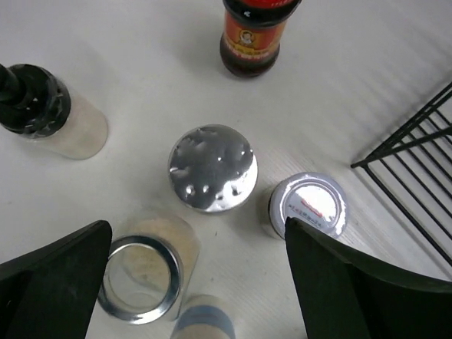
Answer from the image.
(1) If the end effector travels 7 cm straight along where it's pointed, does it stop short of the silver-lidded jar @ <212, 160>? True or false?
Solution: false
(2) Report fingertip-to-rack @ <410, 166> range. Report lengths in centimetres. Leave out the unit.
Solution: 29.2
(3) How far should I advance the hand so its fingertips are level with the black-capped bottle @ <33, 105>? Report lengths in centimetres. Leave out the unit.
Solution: 11.4
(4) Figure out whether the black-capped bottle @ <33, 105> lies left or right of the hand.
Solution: left
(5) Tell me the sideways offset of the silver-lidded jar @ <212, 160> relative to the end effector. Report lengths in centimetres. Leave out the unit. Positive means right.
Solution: 0.8
